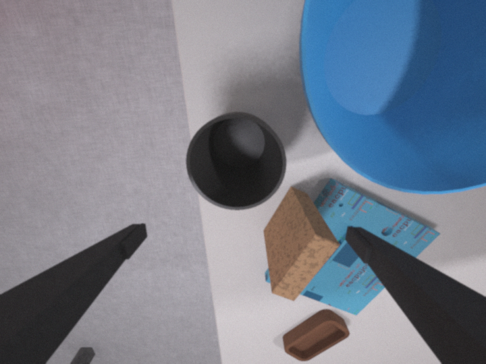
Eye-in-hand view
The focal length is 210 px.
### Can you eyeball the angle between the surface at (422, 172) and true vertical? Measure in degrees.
about 16°

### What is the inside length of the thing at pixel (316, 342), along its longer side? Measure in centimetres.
about 7.7 centimeters

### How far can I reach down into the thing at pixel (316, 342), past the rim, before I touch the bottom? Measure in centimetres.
about 1.0 centimeters

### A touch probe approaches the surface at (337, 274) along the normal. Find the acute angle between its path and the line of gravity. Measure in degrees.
about 0°

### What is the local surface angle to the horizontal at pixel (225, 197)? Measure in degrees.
about 89°

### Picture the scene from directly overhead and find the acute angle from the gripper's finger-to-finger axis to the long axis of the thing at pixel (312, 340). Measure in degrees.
about 49°

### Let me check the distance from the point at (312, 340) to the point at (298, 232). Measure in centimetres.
about 23.8 centimeters

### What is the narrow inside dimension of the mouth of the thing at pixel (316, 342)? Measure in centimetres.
about 3.6 centimeters

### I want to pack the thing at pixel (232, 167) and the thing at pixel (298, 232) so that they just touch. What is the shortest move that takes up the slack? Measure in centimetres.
about 3.7 centimeters

